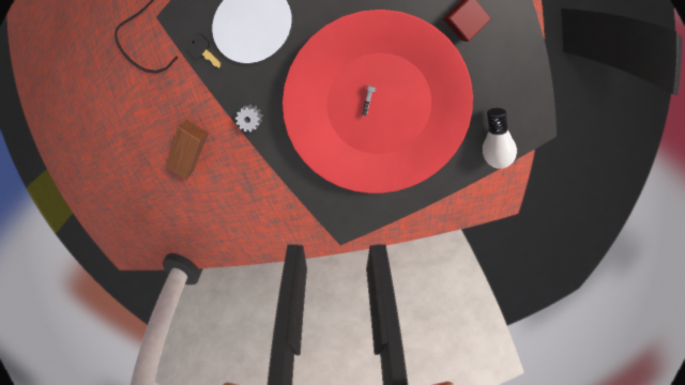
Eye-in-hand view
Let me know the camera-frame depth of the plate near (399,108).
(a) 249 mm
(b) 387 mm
a
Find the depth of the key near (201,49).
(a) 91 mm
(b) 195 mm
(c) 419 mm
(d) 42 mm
b
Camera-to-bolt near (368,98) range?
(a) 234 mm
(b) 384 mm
a
